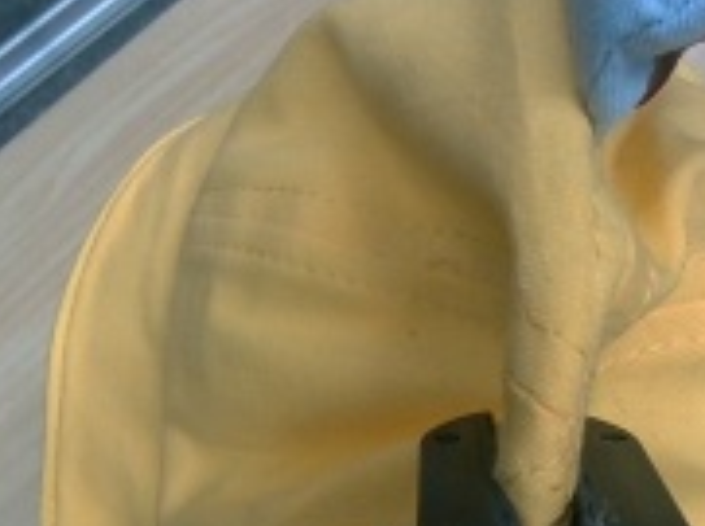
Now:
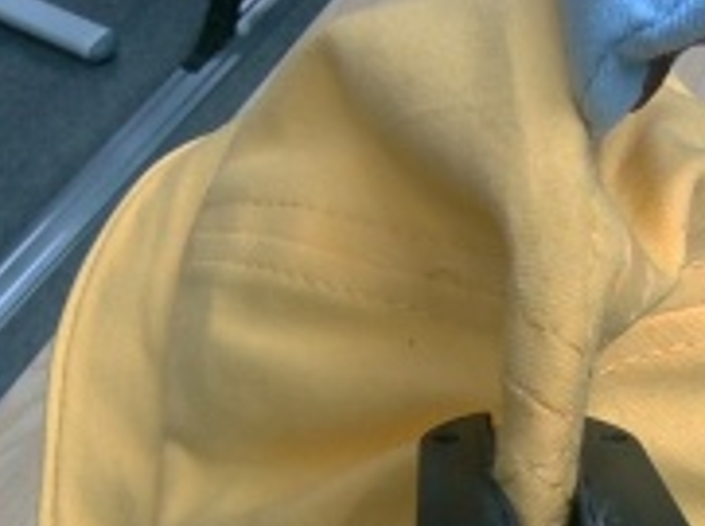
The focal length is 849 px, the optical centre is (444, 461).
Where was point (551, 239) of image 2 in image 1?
moved
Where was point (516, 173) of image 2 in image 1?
moved
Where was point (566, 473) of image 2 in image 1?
moved
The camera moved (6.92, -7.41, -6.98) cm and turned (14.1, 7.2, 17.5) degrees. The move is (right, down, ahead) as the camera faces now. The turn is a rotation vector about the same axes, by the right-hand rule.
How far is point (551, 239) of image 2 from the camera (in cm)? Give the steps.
Same point in image 1: it moved, so can't triangulate
Depth ≈ 8.9 cm
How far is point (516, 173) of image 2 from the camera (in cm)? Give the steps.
Same point in image 1: it moved, so can't triangulate
Depth ≈ 9.4 cm
